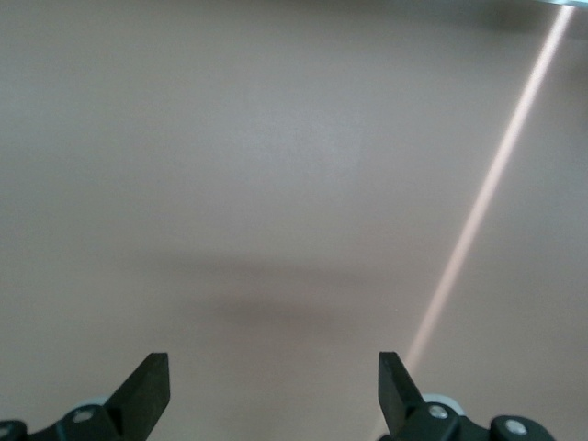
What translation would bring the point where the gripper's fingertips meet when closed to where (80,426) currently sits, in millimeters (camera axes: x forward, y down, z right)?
(-65, -6, -50)

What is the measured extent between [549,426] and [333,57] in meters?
0.74

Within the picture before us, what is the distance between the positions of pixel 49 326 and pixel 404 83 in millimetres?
709

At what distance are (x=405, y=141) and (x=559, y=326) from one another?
422 mm

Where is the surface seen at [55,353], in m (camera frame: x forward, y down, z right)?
(0.594, 0.217, -0.406)

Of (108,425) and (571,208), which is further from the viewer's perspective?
(571,208)

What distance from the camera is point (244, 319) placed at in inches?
23.55

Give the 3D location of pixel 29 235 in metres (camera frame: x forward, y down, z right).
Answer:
(0.574, 0.018, -0.434)

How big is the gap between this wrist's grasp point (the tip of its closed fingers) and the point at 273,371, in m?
0.48

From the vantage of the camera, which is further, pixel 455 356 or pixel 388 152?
pixel 455 356

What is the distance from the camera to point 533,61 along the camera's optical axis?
0.57 m

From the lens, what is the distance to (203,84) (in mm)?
558

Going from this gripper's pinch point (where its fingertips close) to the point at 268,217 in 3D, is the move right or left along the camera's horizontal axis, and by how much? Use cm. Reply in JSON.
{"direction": "left", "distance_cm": 3.6}

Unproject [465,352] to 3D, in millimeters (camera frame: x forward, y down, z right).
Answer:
(616, 223, 293)

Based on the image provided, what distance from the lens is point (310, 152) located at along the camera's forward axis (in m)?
0.57

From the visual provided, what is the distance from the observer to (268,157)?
1.881 ft

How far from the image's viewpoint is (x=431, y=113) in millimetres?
574

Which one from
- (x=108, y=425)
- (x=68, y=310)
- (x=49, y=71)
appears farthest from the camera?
(x=68, y=310)

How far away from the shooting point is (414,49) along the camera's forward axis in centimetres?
56.3

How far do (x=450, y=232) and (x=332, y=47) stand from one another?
0.36 m

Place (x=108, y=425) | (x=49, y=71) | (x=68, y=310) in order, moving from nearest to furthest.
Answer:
(x=108, y=425) → (x=49, y=71) → (x=68, y=310)

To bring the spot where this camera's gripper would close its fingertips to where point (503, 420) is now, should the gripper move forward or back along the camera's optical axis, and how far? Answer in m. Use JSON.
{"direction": "back", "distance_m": 0.068}

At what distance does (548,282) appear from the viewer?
1.994ft

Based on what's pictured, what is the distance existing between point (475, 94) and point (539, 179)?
180 mm

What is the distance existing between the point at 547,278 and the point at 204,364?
1.987ft

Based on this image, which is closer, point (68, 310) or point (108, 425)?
point (108, 425)

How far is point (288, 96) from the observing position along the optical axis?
1.852 ft
